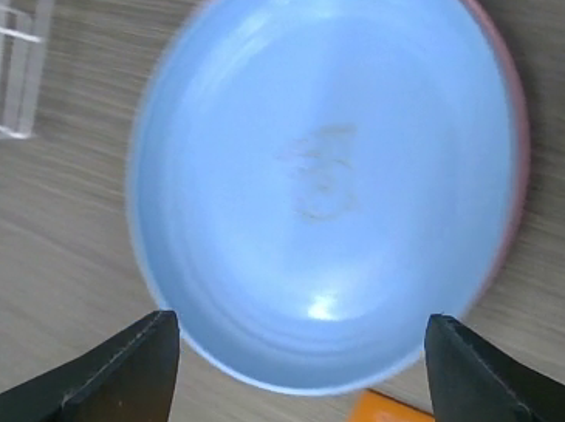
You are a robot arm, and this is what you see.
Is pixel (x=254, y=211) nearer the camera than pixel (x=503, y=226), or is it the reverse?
Looks like pixel (x=503, y=226).
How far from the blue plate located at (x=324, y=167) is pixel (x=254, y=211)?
Straight line: 44 millimeters.
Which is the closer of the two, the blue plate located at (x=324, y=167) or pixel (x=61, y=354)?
The blue plate located at (x=324, y=167) is the nearer one.
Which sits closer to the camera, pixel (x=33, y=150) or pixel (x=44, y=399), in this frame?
Should be pixel (x=44, y=399).
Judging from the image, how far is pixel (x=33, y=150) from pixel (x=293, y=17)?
Close to 228 millimeters.
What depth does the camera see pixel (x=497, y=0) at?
Close to 260 millimeters.
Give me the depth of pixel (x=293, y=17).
Looks like 294 millimeters.
